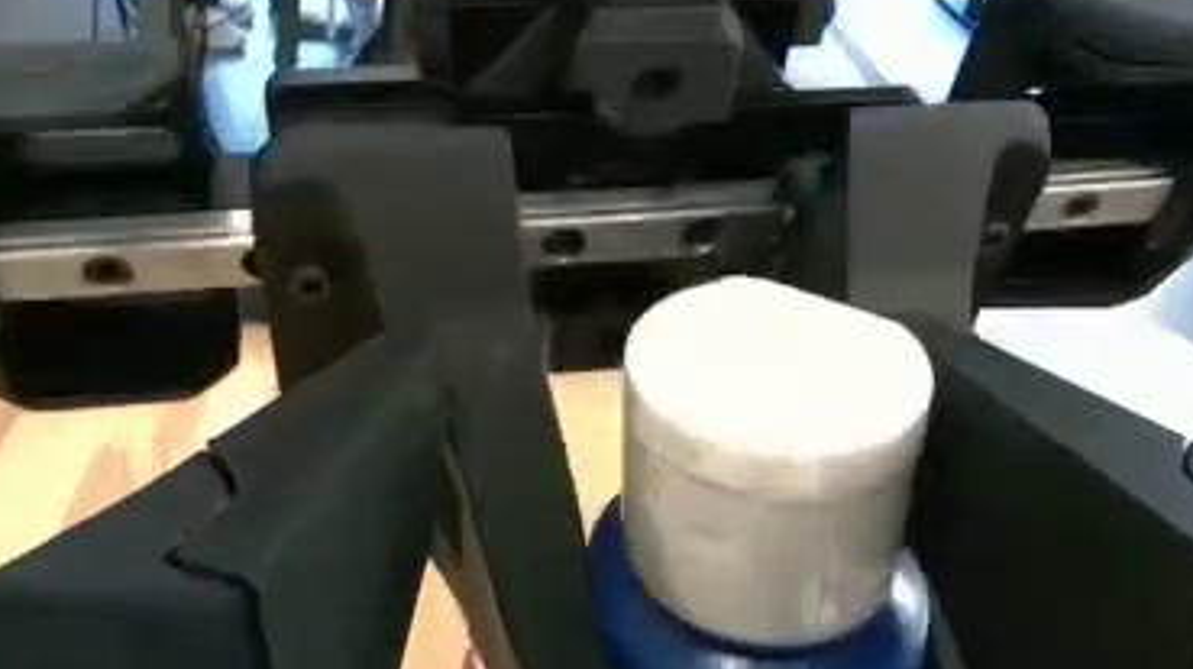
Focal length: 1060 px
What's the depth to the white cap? 0.086 metres
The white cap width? 0.023 metres
